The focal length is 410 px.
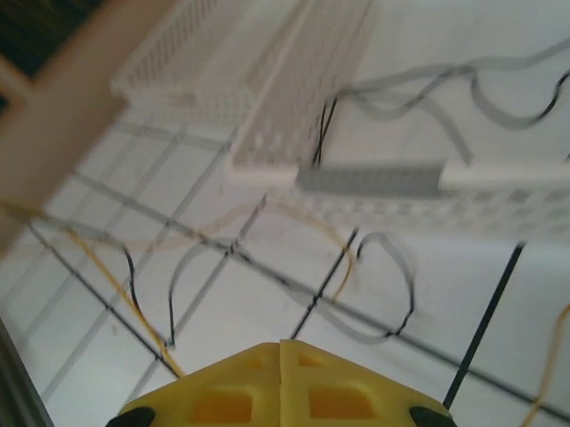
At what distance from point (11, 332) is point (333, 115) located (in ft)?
1.413

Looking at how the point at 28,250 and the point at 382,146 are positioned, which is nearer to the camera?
the point at 382,146

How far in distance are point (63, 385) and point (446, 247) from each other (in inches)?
13.58

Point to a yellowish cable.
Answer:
(101,266)

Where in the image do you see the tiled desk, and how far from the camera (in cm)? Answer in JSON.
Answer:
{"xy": [230, 314], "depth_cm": 31.0}

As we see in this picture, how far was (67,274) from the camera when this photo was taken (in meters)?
0.465

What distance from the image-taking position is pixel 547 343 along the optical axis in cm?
20.1

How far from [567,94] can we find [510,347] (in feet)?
0.548

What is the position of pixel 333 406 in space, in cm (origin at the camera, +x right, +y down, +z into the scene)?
(0.9, 3.4, 7.2)

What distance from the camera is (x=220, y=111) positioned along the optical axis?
0.414m

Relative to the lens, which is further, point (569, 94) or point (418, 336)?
point (569, 94)

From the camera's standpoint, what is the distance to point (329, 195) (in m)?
0.225

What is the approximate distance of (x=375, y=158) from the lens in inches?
12.59

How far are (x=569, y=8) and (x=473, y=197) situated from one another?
21.0 centimetres

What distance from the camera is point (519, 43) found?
0.308 meters

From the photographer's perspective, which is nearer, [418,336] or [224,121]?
[418,336]

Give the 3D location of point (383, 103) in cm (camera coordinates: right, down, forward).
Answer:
(8.3, -9.2, 34.8)

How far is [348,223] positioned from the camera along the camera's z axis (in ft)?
0.961

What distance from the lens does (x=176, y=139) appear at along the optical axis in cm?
51.2
